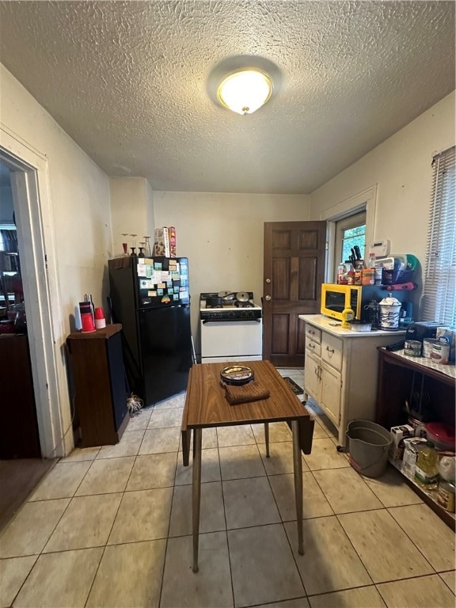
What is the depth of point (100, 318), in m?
1.997
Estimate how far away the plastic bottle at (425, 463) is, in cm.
140.5
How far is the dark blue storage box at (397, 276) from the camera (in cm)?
180.3
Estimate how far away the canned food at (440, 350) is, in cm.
139.8
